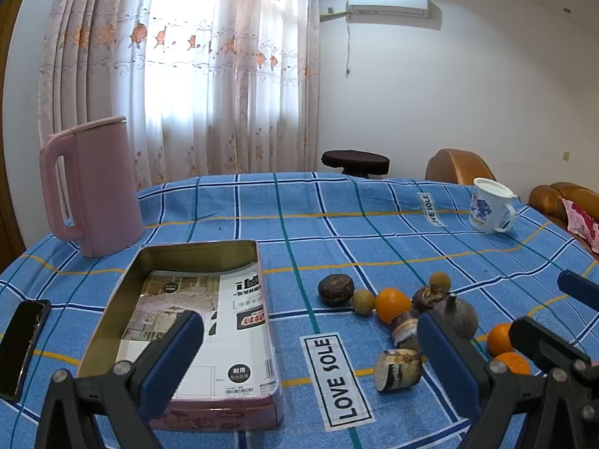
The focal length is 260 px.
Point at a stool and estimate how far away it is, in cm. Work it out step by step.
Position in the image: (355, 162)
Edge pixels: (320, 158), (389, 168)
Apparent size = sqrt((389 - 320)^2 + (168 - 158)^2) = 70 px
True size: about 59.6 cm
Distance from the camera = focal length * true size / apparent size = 260 * 59.6 / 70 = 221.4 cm
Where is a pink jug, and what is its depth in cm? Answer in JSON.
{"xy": [91, 187], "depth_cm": 27.9}
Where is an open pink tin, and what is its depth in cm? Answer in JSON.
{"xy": [216, 415], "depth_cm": 12.5}
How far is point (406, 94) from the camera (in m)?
2.111
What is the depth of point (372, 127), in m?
2.372
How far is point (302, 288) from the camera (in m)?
0.292
